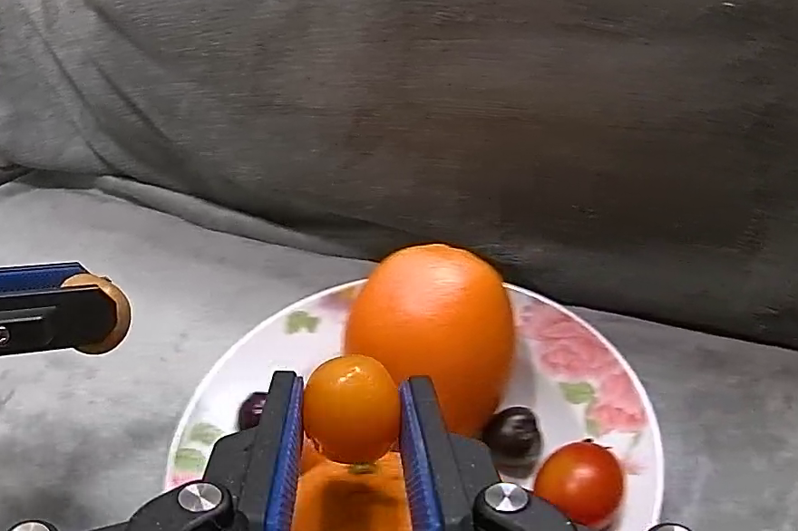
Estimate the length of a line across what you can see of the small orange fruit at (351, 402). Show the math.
Real span ≈ 2.4 cm
Opposite edges: (351, 355), (351, 464)
Span in the image = 464 - 355 = 109 px
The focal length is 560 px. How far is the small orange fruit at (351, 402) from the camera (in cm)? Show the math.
Depth = focal length · real span / span in the image = 560 · 2.4 / 109 = 12.3 cm
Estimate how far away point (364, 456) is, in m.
0.115
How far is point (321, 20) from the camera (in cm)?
23.3
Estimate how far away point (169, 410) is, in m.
0.249
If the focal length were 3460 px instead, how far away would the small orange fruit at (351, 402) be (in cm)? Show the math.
Depth = focal length · real span / span in the image = 3460 · 2.4 / 109 = 76.2 cm
